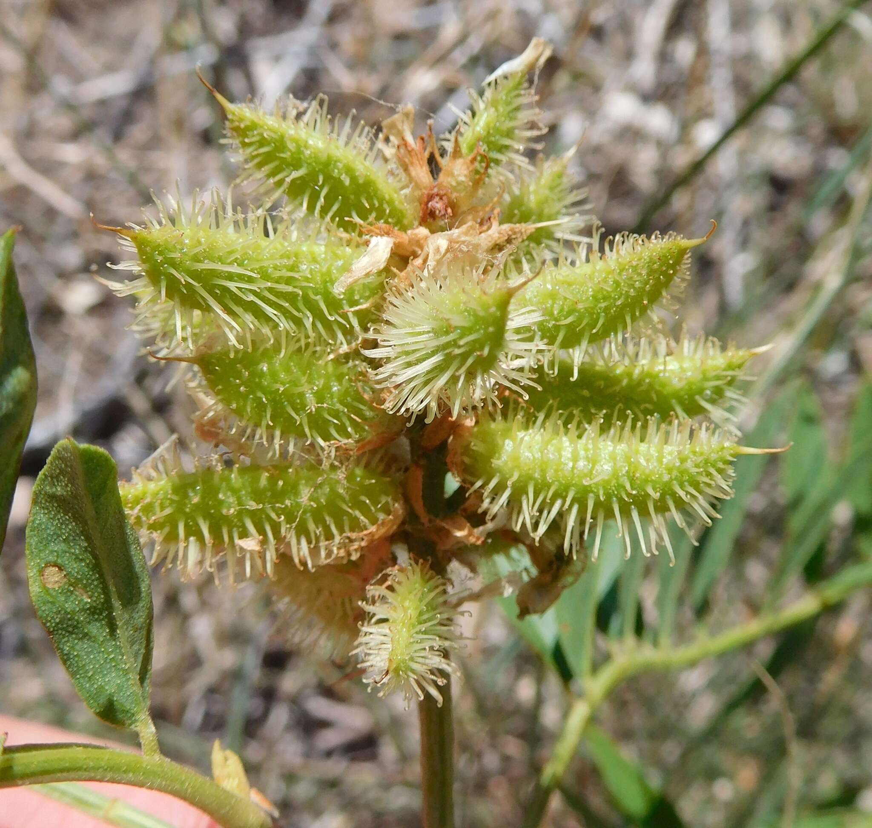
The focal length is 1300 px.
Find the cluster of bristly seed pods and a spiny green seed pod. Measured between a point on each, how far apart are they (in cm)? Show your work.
Cluster of bristly seed pods: pixel (420, 374), depth ≈ 6.4 cm
Spiny green seed pod: pixel (595, 473), depth ≈ 6.6 cm
Offset in the image plane ≈ 1.0 cm
Depth offset = 6.6 - 6.4 = 0.2 cm
Total distance = √(offset in the image plane² + depth offset²) = √(1.0² + 0.2²) = 1.0 cm
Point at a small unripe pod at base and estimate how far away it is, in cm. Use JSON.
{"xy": [408, 633], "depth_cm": 6.5}
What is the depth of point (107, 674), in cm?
6.9
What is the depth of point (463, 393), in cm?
6.4
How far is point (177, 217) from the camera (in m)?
0.07
